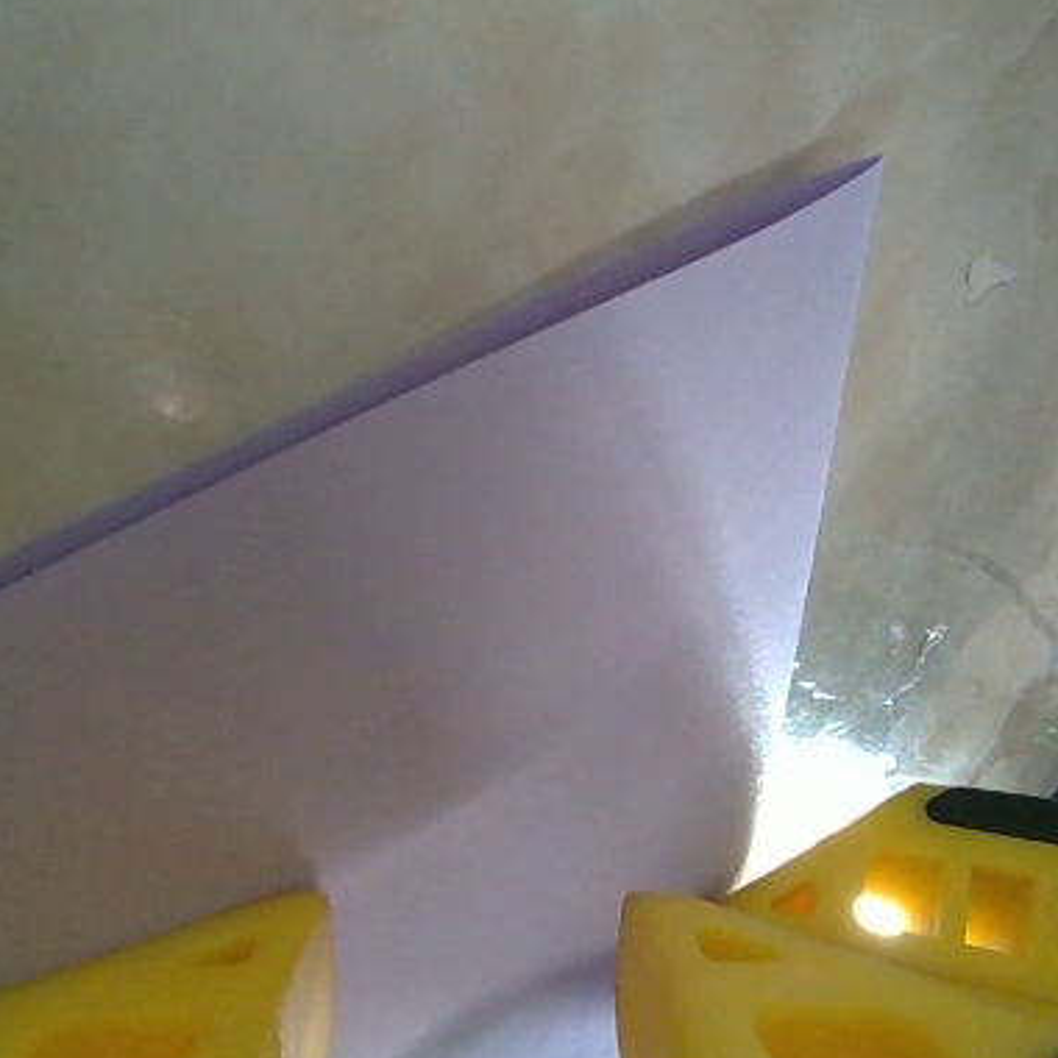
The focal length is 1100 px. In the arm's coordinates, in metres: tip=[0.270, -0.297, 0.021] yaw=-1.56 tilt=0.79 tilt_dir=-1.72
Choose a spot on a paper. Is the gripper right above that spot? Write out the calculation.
Paper: pixel (427, 619)
Where the gripper would land: (394, 877)
Offset right in the image ≈ 0.004 m
Offset up in the image ≈ 0.027 m
Image right, in the arm's axes = (cos(yaw), sin(yaw)) = (cos(-1.56), sin(-1.56)) = (0.011, -1.000)
Image up, in the arm's axes = (-sin(yaw), cos(yaw)) = (1.000, 0.011)
Move = offset right · image right + offset up · image up = 0.004 · (0.011, -1.000) + 0.027 · (1.000, 0.011) = (0.027, -0.004) m
New position = tip + move = (0.270, -0.297) + (0.027, -0.004) = (0.297, -0.301) m
Distance to move = √(0.027² + (-0.004)²) = 0.027 m
Lined up (within 0.02 m)? 0.027 ≥ 0.02, so no
